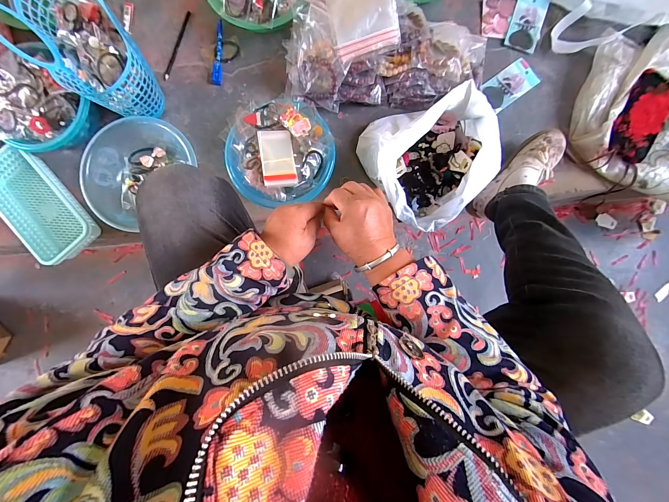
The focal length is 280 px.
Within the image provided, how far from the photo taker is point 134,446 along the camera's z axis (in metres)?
0.151

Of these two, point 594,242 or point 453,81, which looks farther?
point 594,242

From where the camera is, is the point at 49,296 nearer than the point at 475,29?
No

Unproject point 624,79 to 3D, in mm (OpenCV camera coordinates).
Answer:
(662, -391, 640)

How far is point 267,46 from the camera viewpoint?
0.673 metres

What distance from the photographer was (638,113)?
63.1 cm

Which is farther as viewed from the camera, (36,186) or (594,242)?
(594,242)

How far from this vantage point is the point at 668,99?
0.636 m

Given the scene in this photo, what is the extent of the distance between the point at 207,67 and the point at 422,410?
2.659 ft

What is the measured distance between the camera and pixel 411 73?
0.610 m

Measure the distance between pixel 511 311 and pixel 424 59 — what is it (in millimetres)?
530

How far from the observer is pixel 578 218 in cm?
88.3

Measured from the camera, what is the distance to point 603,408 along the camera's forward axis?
0.294 meters

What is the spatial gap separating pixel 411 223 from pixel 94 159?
69.9cm

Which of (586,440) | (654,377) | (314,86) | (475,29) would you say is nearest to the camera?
(654,377)

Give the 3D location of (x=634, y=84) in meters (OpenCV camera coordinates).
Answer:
(0.672, -0.374, 0.630)

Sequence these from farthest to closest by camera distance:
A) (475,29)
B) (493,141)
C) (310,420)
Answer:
(475,29)
(493,141)
(310,420)

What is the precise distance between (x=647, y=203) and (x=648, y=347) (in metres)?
0.942

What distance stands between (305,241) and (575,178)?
71.3 centimetres

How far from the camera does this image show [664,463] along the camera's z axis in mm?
818

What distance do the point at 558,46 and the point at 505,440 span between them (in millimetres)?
918

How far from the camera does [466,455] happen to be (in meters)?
0.137

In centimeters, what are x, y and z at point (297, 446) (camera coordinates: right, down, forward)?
(-1.6, 8.7, 12.5)
